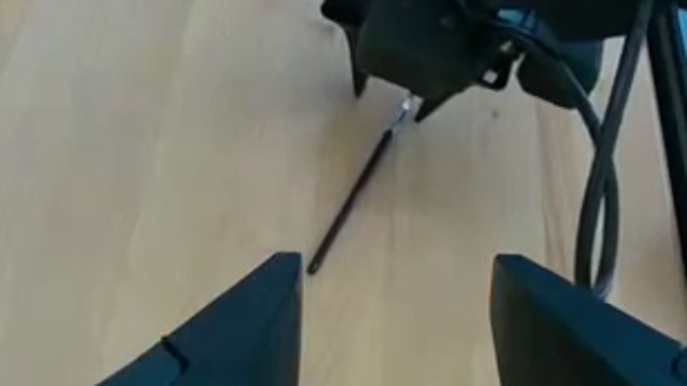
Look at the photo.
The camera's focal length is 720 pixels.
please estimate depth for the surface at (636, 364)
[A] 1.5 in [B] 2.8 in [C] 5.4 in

B

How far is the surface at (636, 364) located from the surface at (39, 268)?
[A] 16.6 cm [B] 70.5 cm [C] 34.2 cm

C

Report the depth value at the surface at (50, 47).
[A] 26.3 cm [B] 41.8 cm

B

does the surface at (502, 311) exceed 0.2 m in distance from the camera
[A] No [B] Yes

A

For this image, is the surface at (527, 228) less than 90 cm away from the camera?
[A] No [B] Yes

B

